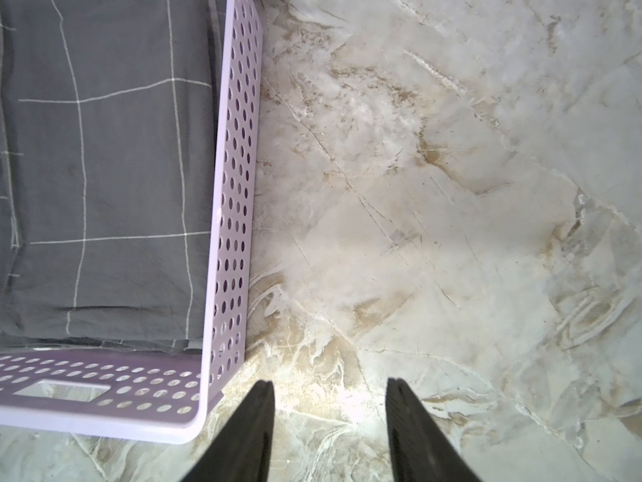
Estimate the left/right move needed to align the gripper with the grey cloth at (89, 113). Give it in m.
left by 0.190

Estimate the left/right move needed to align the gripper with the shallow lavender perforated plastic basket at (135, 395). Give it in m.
left by 0.139

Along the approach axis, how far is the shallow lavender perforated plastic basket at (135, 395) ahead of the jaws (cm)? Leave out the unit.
6.0

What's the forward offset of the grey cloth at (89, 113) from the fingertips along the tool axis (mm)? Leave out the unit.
164

